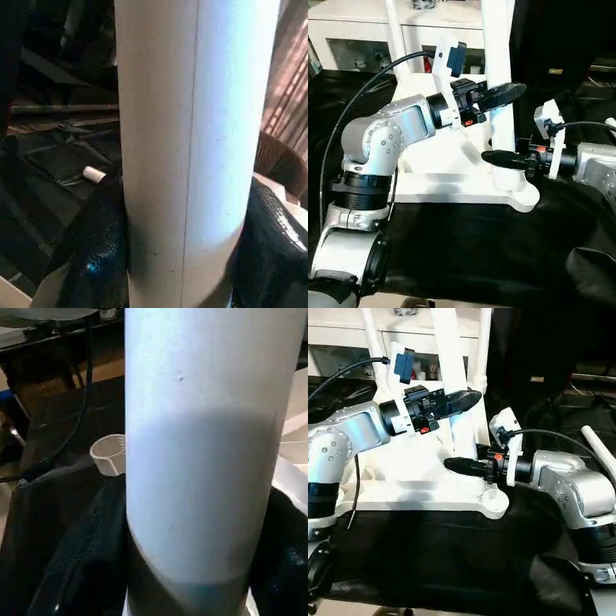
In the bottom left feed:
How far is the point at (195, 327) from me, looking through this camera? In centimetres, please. Roughly 5.0 centimetres from the viewpoint.
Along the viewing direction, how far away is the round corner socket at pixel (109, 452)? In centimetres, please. 36.7 centimetres or so.
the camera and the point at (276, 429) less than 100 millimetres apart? yes
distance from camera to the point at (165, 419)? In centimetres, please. Looks like 5.8 centimetres.
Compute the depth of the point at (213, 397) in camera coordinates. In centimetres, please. Around 5.3 centimetres.
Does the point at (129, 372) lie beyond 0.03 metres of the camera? yes
